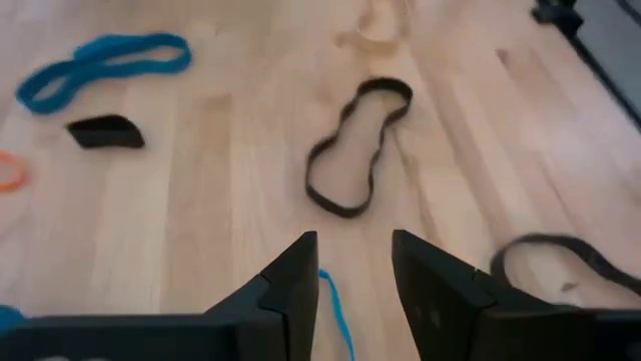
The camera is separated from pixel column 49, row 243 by 222 mm.
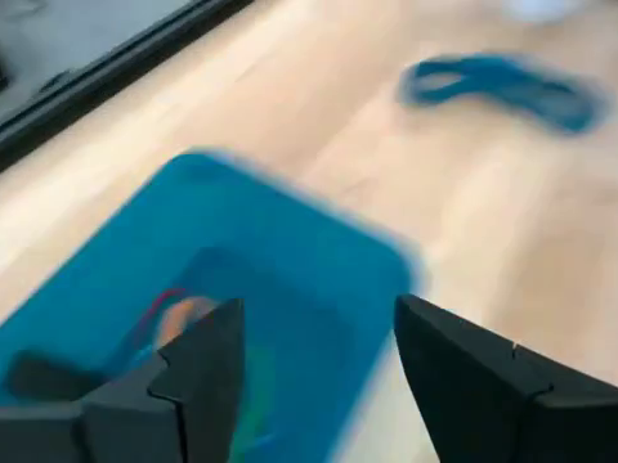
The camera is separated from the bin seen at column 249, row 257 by 239 mm.
